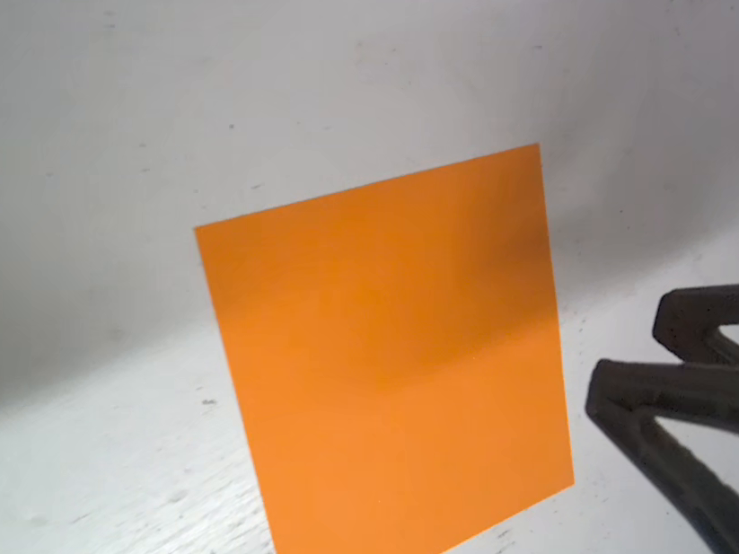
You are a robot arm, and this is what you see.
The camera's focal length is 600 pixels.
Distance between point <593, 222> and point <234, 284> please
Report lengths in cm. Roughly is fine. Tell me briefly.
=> Just about 13 centimeters.
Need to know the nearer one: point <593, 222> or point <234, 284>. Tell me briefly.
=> Point <234, 284>, it seems.
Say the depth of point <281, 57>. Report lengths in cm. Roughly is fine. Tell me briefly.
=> Estimated at 17 centimeters.
